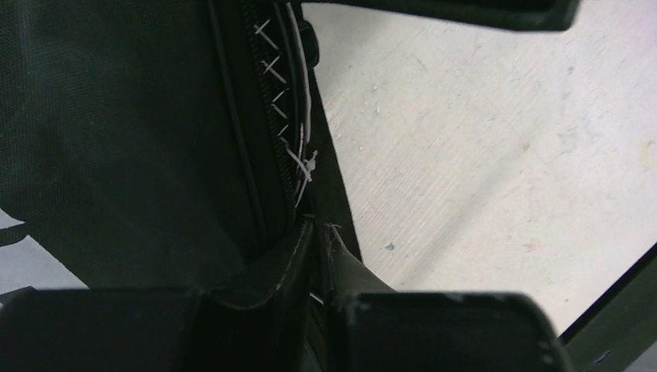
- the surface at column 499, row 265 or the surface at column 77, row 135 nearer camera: surface at column 77, row 135
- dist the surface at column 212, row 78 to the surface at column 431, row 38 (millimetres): 92
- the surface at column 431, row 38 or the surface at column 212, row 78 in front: surface at column 212, row 78
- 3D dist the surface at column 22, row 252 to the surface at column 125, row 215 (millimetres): 38
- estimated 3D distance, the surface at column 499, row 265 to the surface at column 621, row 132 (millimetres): 111
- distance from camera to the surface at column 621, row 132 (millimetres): 205
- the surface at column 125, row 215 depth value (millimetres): 127
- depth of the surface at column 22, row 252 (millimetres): 123
